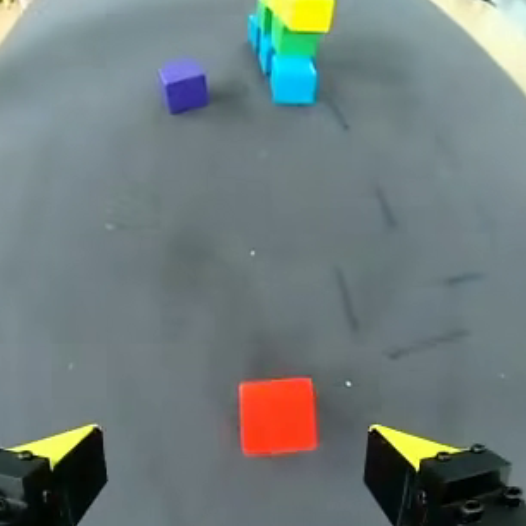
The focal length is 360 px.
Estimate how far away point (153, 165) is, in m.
0.227
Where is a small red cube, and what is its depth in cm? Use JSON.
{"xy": [277, 411], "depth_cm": 14.1}
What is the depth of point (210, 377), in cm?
17.7
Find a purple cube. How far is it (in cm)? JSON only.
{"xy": [181, 76], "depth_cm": 22.2}
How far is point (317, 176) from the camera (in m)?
0.224
